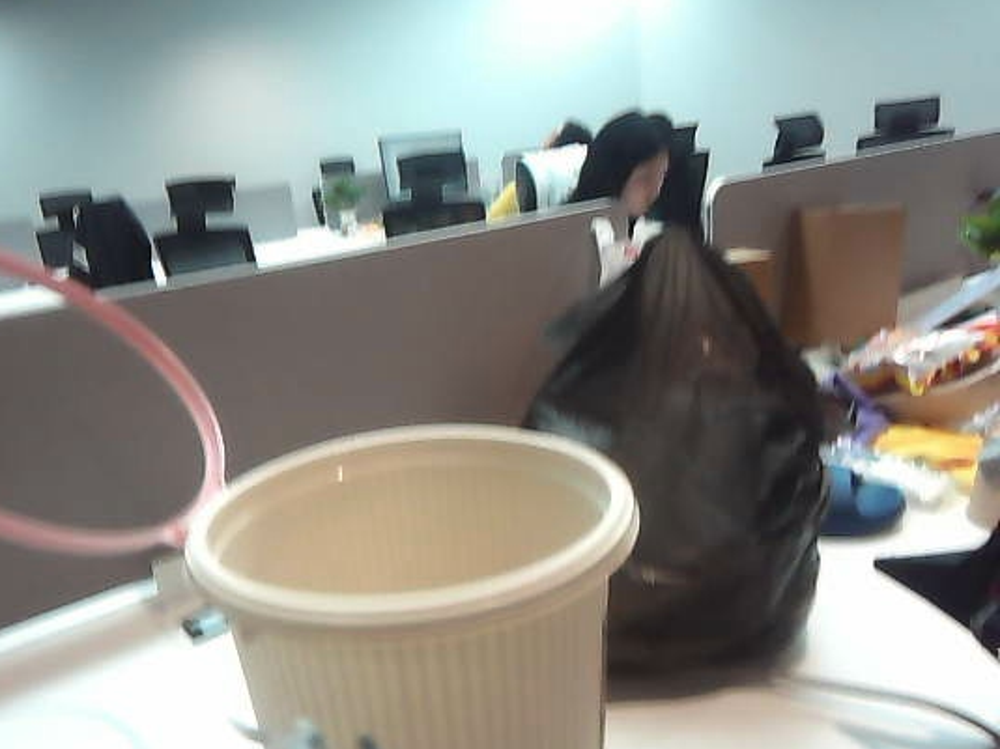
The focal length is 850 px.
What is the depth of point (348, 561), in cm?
58.6
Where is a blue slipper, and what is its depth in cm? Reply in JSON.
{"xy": [860, 503], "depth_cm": 91.9}
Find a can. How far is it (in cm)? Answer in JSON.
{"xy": [449, 706], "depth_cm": 39.4}
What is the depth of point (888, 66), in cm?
457.8
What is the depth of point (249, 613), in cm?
40.7
